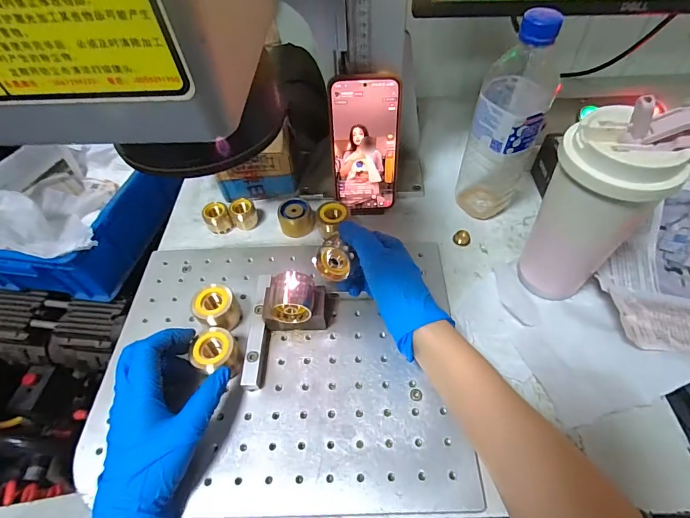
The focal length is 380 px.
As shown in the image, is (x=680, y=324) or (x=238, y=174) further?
(x=238, y=174)

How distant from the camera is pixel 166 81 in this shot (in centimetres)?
11.7

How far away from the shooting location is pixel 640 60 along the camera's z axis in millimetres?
707

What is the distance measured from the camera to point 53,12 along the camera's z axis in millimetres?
101

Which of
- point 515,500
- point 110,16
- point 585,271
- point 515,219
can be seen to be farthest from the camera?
point 515,219

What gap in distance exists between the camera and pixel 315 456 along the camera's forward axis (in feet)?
1.066

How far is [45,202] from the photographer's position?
0.793 meters

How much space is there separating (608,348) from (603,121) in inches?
8.04

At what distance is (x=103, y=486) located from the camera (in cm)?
29.0

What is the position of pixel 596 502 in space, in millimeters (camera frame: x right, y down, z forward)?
(169, 164, 254)

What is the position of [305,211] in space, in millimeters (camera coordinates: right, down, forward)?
(-49, -59, 472)

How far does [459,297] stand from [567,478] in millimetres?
187

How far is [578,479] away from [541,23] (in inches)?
13.97

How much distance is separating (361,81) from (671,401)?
1.366ft

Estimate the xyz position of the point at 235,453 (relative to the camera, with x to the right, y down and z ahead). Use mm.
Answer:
(-93, 165, 331)

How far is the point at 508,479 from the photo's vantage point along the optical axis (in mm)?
282

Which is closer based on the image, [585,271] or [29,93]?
[29,93]

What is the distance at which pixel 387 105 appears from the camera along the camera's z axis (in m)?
0.401

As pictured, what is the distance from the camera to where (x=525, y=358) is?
0.365m

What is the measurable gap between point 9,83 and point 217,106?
5.9 centimetres

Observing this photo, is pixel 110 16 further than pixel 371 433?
No

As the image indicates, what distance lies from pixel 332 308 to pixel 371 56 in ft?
0.855

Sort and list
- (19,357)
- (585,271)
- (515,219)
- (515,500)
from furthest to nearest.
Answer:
(19,357) > (515,219) > (585,271) > (515,500)
